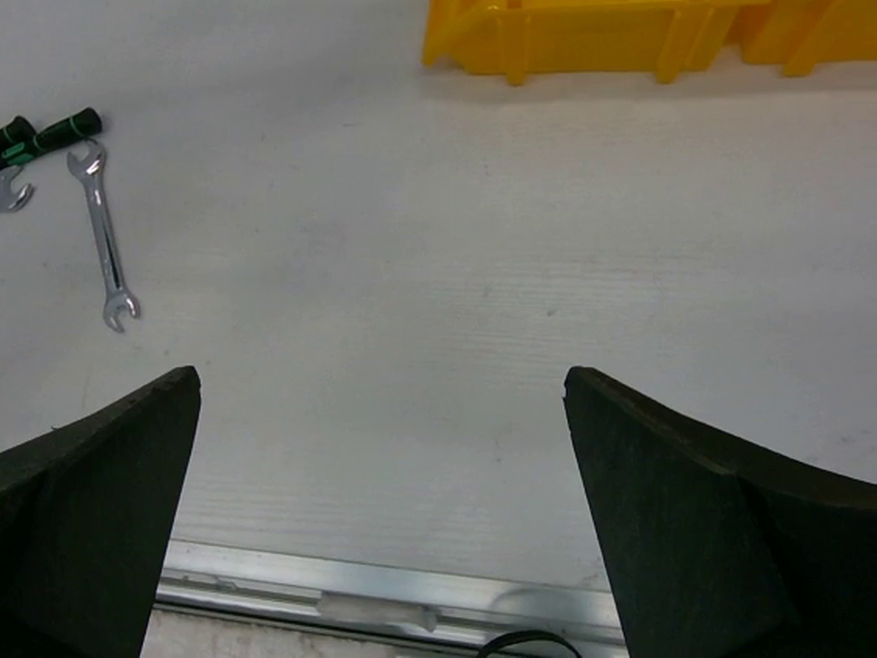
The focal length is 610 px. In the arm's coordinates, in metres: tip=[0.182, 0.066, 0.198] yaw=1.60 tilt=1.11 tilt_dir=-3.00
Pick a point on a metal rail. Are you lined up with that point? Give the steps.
Metal rail: at (380, 588)
Where the gripper would land if lowered straight down: (470, 421)
Gap right in the image ≈ -0.054 m
Gap up in the image ≈ -0.090 m
Image right, in the arm's axes = (cos(yaw), sin(yaw)) = (cos(1.60), sin(1.60)) = (-0.029, 1.000)
Image up, in the arm's axes = (-sin(yaw), cos(yaw)) = (-1.000, -0.029)
Move = gap right × image right + gap up × image up = -0.054 × (-0.029, 1.000) + (-0.090) × (-1.000, -0.029) = (0.092, -0.051) m
Target = tip + move = (0.182, 0.066) + (0.092, -0.051) = (0.274, 0.015) m
Distance to move = √(0.092² + (-0.051)²) = 0.105 m
Lined up (within 0.02 m)? 0.105 ≥ 0.02, so no
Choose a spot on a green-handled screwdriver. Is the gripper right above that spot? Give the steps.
Green-handled screwdriver: at (19, 145)
Where the gripper would land if lowered straight down: (470, 421)
Gap right in the image ≈ -0.320 m
Gap up in the image ≈ 0.205 m
Image right, in the arm's axes = (cos(yaw), sin(yaw)) = (cos(1.60), sin(1.60)) = (-0.029, 1.000)
Image up, in the arm's axes = (-sin(yaw), cos(yaw)) = (-1.000, -0.029)
Move = gap right × image right + gap up × image up = -0.320 × (-0.029, 1.000) + 0.205 × (-1.000, -0.029) = (-0.196, -0.326) m
Target = tip + move = (0.182, 0.066) + (-0.196, -0.326) = (-0.014, -0.260) m
Distance to move = √((-0.196)² + (-0.326)²) = 0.380 m
Lined up (within 0.02 m)? 0.380 ≥ 0.02, so no
